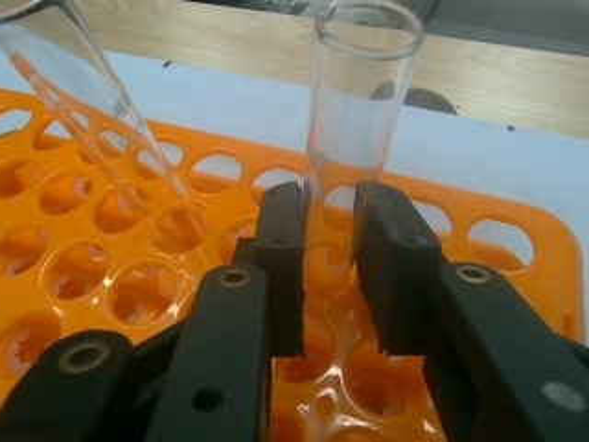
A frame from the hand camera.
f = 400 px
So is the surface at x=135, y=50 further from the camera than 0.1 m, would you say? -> Yes.
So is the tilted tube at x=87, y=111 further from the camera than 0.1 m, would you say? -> No.
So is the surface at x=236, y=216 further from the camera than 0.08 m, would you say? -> Yes.
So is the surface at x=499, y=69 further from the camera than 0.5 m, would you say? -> No.
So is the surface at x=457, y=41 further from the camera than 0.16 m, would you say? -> Yes.
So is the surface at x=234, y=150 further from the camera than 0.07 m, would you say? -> Yes.
